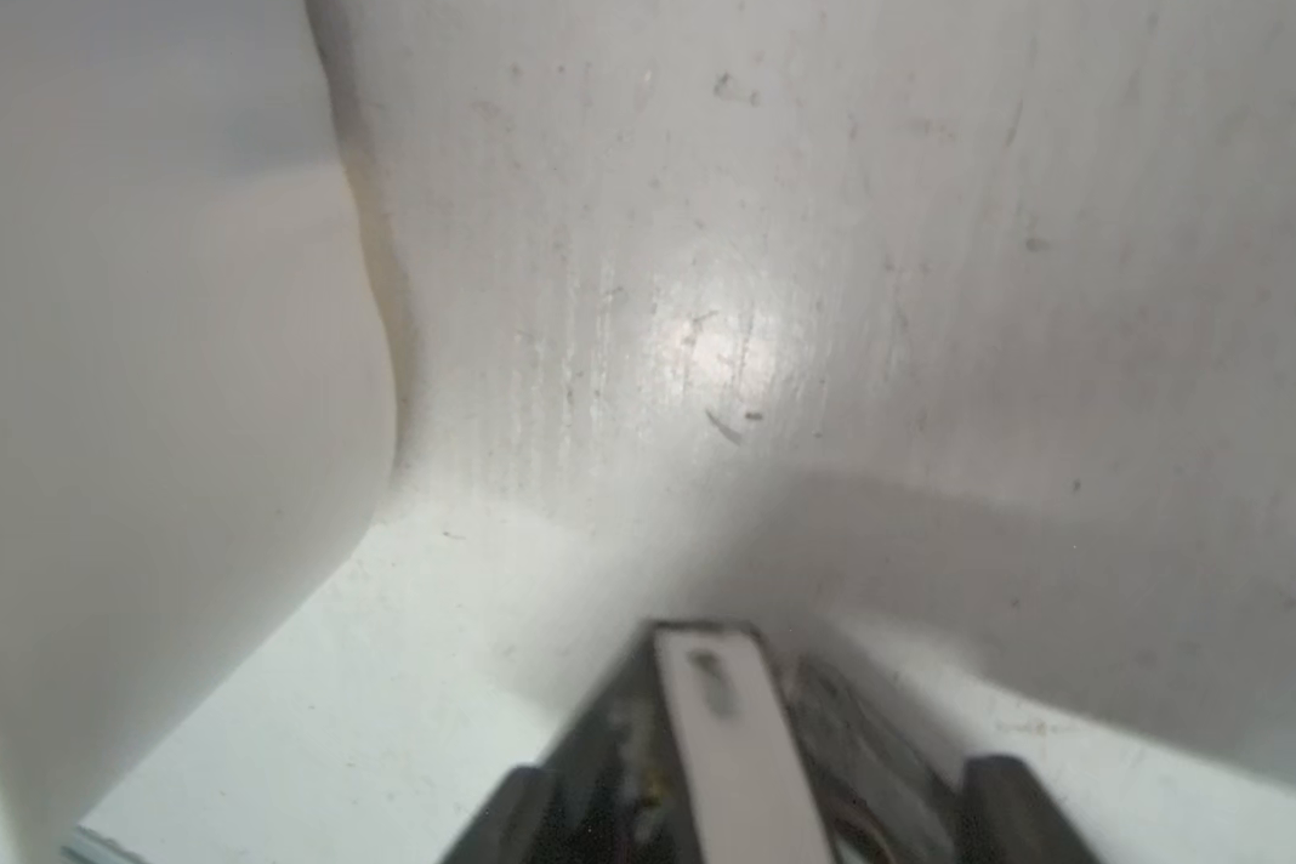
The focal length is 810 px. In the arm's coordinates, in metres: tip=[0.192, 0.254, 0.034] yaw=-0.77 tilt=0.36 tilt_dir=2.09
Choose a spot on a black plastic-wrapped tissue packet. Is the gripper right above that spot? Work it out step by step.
Black plastic-wrapped tissue packet: pixel (731, 823)
Going straight down, the gripper lands at: (729, 787)
Offset right in the image: about 0.004 m
Offset up in the image: about 0.015 m, after correcting for the viewing angle (in raw pixels, the point is below the landing spot)
Image right, in the arm's axes = (cos(yaw), sin(yaw)) = (cos(-0.77), sin(-0.77)) = (0.718, -0.696)
Image up, in the arm's axes = (-sin(yaw), cos(yaw)) = (0.696, 0.718)
Move = offset right * image right + offset up * image up = 0.004 * (0.718, -0.696) + 0.015 * (0.696, 0.718) = (0.013, 0.008) m
Goal = tip + move = (0.192, 0.254) + (0.013, 0.008) = (0.205, 0.262) m
Length of the move = sqrt(0.013^2 + 0.008^2) = 0.015 m
Lined up (within 0.02 m)? 0.015 < 0.02, so yes
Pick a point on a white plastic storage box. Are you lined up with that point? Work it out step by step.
White plastic storage box: pixel (20, 134)
Going straight down, the gripper lands at: (729, 787)
Offset right in the image: about -0.054 m
Offset up in the image: about 0.070 m
Image right, in the arm's axes = (cos(yaw), sin(yaw)) = (cos(-0.77), sin(-0.77)) = (0.718, -0.696)
Image up, in the arm's axes = (-sin(yaw), cos(yaw)) = (0.696, 0.718)
Move = offset right * image right + offset up * image up = -0.054 * (0.718, -0.696) + 0.070 * (0.696, 0.718) = (0.010, 0.088) m
Goal = tip + move = (0.192, 0.254) + (0.010, 0.088) = (0.202, 0.342) m
Length of the move = sqrt(0.010^2 + 0.088^2) = 0.089 m
Lined up (within 0.02 m)? 0.089 >= 0.02, so no
